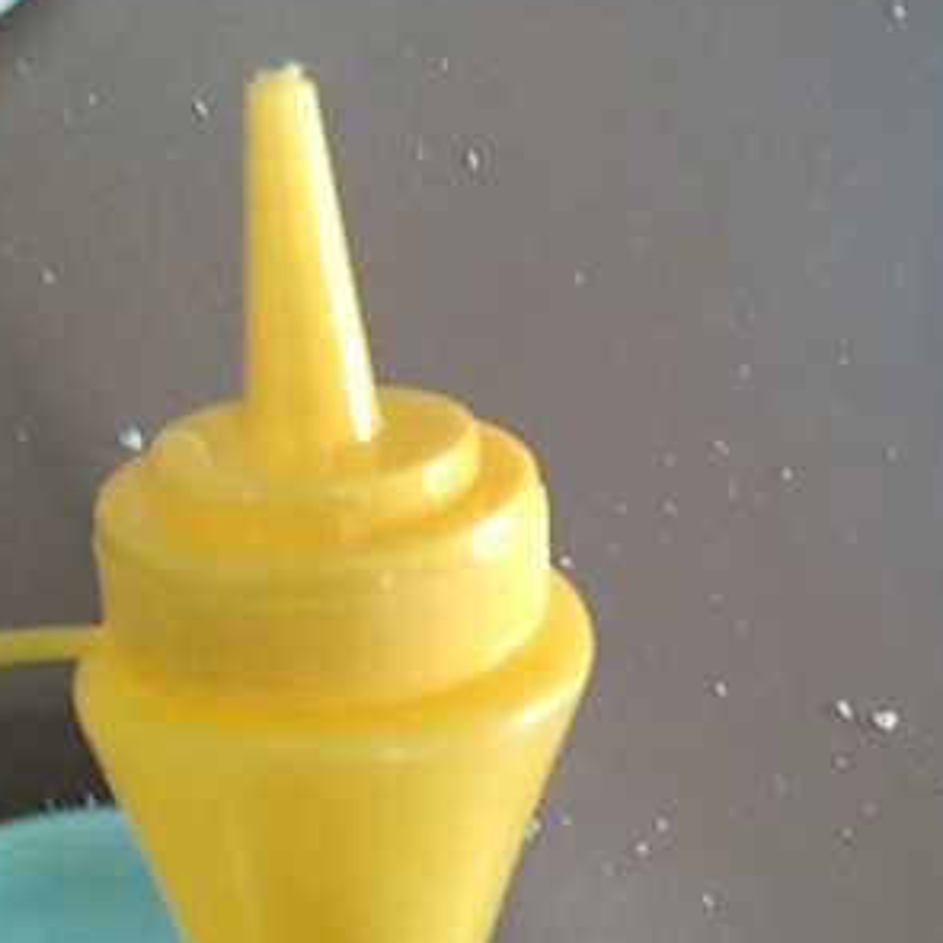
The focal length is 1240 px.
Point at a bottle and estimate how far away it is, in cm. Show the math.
Pixel: (327, 695)
Opposite edges: (100, 639), (547, 773)
Apparent size = √((547 - 100)² + (773 - 639)²) = 467 px
Actual size ≈ 4.0 cm
Depth = focal length · actual size / apparent size = 1240 · 4.0 / 467 = 10.6 cm
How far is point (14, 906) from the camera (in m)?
0.319
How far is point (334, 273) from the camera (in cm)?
18.3
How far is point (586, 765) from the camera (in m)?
0.371
